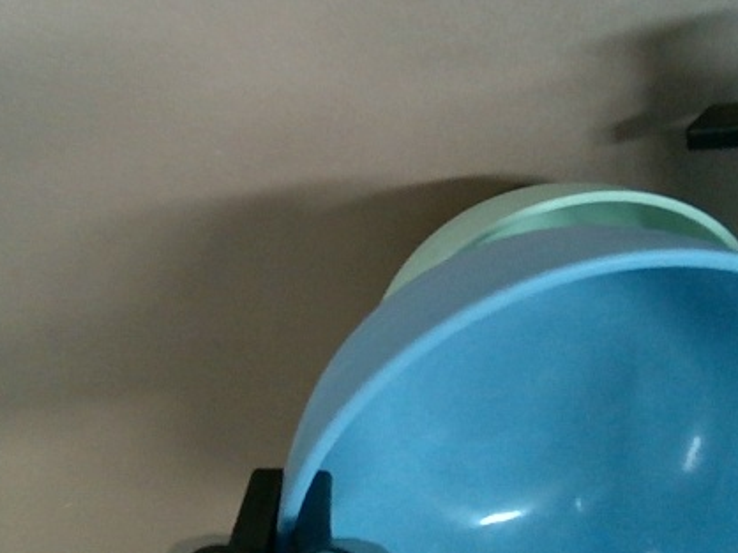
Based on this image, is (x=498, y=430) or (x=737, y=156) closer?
(x=498, y=430)

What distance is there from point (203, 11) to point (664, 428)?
0.573 feet

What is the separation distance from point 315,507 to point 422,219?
129 millimetres

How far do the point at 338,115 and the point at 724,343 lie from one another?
13.0cm

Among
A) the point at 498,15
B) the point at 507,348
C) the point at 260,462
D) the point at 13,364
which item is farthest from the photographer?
the point at 260,462

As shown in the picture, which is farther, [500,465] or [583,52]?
[583,52]

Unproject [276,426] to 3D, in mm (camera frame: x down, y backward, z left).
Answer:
(60, -274, 37)

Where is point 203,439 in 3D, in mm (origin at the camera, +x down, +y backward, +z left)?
(65, -271, 66)

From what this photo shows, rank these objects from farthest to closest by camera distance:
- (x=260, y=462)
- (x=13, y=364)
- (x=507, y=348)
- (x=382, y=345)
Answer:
1. (x=260, y=462)
2. (x=13, y=364)
3. (x=507, y=348)
4. (x=382, y=345)

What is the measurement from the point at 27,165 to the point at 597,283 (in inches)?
6.86

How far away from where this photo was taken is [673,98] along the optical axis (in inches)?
9.48

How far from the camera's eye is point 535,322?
0.174m

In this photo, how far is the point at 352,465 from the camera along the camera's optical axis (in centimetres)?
17.2

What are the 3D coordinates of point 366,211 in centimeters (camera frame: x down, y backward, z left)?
(-2.3, -24.0, 0.1)

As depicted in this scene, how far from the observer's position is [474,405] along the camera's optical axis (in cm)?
18.3

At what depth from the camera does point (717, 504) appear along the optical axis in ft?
0.567

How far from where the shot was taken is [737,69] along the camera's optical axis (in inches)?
9.46

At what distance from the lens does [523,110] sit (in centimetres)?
23.4

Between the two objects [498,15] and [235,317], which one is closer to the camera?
[498,15]

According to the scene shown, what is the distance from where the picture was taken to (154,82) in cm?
20.9

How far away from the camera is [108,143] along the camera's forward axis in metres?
0.214

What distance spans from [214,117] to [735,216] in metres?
0.198

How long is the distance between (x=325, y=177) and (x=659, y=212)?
0.341 ft
